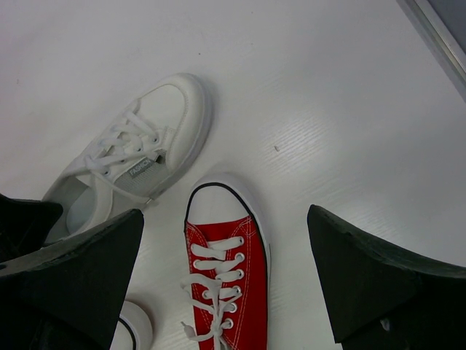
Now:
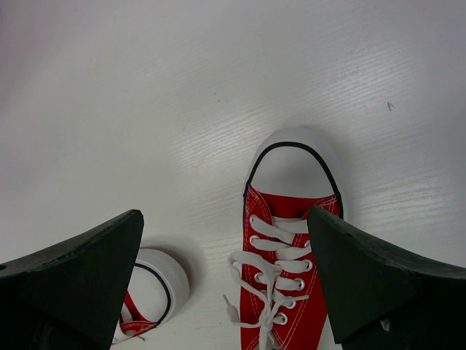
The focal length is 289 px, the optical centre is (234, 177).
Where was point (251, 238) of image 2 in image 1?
[194, 262]
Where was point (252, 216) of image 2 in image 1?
[192, 245]
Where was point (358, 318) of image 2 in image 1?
on the gripper
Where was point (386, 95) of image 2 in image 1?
[272, 142]
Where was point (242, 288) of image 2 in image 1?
[194, 306]
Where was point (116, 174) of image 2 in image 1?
hidden
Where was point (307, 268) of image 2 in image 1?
[240, 276]
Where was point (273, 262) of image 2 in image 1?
[214, 278]
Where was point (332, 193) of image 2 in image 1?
[247, 215]
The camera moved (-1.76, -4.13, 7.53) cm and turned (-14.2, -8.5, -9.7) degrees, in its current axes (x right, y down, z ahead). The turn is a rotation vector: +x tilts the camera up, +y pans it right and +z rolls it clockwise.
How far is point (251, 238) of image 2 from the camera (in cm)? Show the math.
Match in image 1: (194, 262)
Lens distortion: small
Without the rotation = (194, 262) rotated by (14.2, 8.5, 9.7) degrees = (231, 184)
Shift in y = 184 − 238 = -54 px
Pixels from centre = 184 − 177 = 7 px
Depth = (focal length × move down − pixels from centre × move ahead) / shift = (289 × (-4.13) − 7 × 7.53) / (-54) = (-1193.57 − 52.71) / (-54) = -1246.28 / (-54) = 23.1 cm
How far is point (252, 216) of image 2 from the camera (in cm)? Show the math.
Match in image 1: (192, 245)
Lens distortion: small
Without the rotation = (192, 245) rotated by (14.2, 8.5, 9.7) degrees = (231, 168)
Shift in y = 168 − 216 = -48 px
Pixels from centre = 168 − 177 = -9 px
Depth = (focal length × move down − pixels from centre × move ahead) / shift = (289 × (-4.13) − (-9) × 7.53) / (-48) = (-1193.57 − (-67.77)) / (-48) = -1125.8 / (-48) = 23.5 cm
